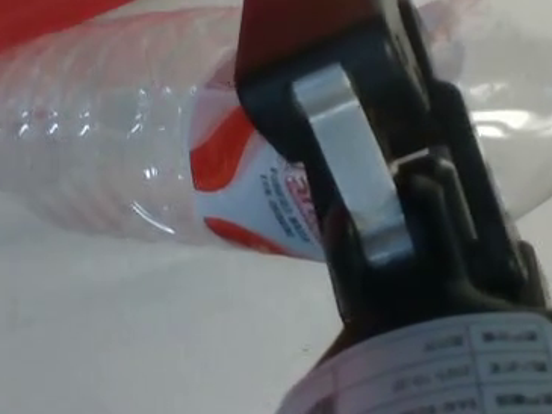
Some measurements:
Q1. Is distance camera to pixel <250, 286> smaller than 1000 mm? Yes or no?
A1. yes

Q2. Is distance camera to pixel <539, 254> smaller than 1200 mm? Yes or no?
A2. yes

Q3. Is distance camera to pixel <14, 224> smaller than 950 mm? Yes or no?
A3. yes

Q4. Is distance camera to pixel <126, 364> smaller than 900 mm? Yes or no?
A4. yes

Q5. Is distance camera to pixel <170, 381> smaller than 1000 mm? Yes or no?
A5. yes

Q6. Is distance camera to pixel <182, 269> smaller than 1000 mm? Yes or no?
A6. yes

